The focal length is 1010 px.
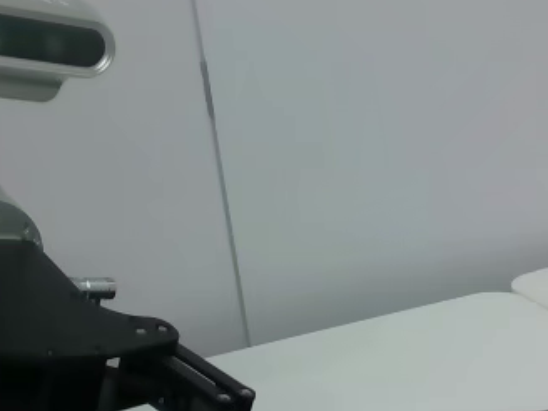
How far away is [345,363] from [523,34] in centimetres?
33.3

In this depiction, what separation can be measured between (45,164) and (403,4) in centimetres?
32.5

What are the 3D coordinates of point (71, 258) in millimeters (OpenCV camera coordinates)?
(-172, 45, 850)

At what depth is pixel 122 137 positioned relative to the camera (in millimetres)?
834

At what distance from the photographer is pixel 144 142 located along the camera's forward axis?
0.840m

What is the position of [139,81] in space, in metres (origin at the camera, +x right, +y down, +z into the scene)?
(-0.110, -0.101, 0.826)

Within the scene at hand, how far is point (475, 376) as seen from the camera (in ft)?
2.333

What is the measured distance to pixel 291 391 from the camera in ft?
2.403

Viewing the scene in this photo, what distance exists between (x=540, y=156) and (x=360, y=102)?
17.8 centimetres

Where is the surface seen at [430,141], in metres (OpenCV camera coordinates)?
(0.136, -0.056, 0.897)

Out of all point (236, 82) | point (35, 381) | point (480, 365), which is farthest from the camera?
point (236, 82)

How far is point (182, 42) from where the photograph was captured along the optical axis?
2.710 feet

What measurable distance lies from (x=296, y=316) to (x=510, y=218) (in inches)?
8.43

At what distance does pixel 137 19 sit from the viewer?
2.666 feet

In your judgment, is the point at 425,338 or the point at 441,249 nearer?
the point at 425,338

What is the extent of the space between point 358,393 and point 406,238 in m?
0.236

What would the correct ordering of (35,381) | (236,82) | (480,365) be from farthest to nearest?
1. (236,82)
2. (480,365)
3. (35,381)

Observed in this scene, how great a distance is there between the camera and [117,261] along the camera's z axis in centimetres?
86.0

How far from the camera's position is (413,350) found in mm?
774

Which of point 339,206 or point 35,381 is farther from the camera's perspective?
point 339,206

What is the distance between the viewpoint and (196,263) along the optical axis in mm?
876

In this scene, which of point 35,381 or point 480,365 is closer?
point 35,381

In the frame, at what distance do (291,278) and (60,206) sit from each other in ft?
0.699
